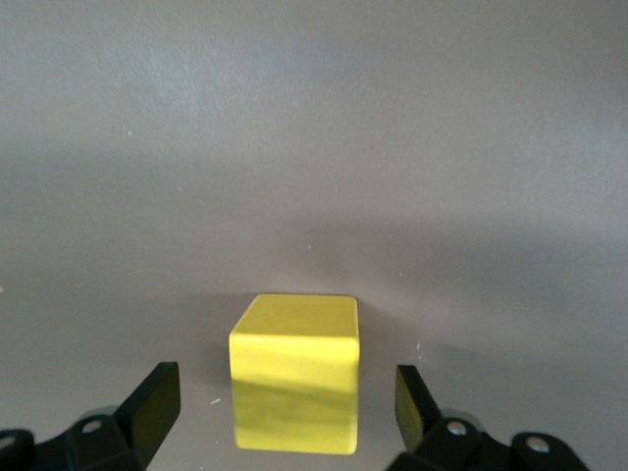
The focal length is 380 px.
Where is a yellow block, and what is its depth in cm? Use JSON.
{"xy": [292, 342], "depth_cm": 14.0}
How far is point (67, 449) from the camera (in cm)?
9.9
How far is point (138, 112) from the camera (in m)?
0.177
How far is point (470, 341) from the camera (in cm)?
18.5
